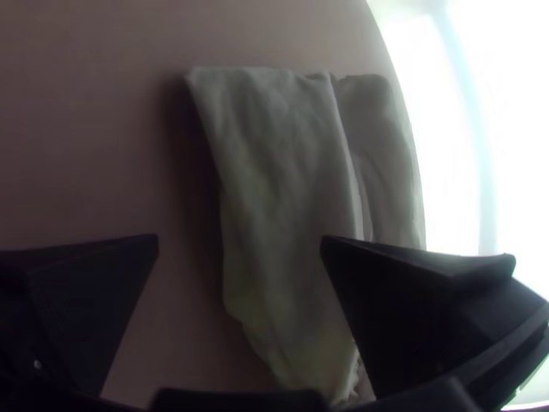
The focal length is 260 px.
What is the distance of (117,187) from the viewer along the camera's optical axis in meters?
0.125

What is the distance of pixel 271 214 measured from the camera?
5.33 inches

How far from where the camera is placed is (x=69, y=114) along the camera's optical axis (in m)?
0.103

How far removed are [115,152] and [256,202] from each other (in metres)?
0.083

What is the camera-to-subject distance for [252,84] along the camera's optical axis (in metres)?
0.132

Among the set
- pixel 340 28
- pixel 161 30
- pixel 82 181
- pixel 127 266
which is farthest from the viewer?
pixel 340 28

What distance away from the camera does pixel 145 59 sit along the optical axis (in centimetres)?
13.3

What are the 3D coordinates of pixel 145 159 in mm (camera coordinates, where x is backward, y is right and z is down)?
(-136, -74, -26)

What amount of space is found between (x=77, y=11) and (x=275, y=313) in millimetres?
225

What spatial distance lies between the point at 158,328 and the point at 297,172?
124 mm

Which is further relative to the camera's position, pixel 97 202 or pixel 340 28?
pixel 340 28

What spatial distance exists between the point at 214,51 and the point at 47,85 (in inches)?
4.86

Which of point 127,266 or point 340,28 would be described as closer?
point 127,266

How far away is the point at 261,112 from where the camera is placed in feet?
0.430

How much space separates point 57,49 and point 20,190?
0.282 ft

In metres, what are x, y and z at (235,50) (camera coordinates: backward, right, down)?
(-0.182, -0.028, -0.124)

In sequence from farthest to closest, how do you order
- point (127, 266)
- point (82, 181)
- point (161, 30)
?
point (161, 30)
point (82, 181)
point (127, 266)

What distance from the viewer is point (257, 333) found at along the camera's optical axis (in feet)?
0.533

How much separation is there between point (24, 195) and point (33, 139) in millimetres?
31

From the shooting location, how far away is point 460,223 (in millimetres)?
567

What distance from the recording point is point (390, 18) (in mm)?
531

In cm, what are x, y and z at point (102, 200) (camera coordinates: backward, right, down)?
(-11.9, -9.1, -0.1)

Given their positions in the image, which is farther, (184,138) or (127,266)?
(184,138)
